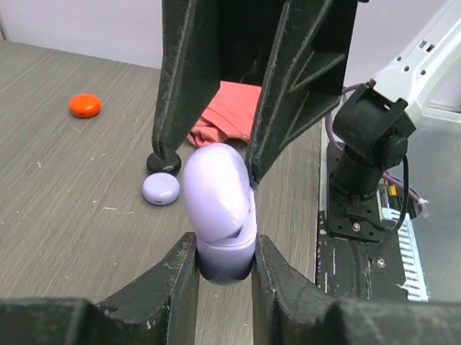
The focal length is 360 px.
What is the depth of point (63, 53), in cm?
73.6
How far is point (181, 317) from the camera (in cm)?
9.1
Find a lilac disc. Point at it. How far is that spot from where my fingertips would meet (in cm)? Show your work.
Where the fingertips would meet: at (222, 240), depth: about 14.9 cm
Lilac disc: at (161, 189), depth: about 46.6 cm
Forward = object depth - fingertip depth = 46.6 - 14.9 = 31.7 cm
Right of the fingertips: about -8.4 cm
Down from the fingertips: about -3.0 cm
Straight-line distance = sqrt(forward^2 + right^2 + down^2) = sqrt(31.7^2 + (-8.4)^2 + (-3.0)^2) = 32.9 cm
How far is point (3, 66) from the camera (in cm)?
67.8
